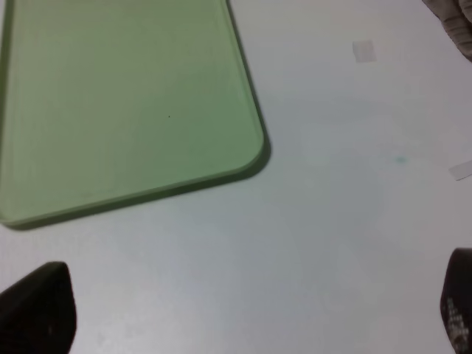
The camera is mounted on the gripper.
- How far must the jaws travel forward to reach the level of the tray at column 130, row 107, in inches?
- 13.4 inches
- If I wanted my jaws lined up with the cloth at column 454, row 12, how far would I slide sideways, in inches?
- Right by 8.2 inches
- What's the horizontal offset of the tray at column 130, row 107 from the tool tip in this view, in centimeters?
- Left by 11.1 centimeters
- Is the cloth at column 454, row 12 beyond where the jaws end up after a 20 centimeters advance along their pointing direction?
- Yes
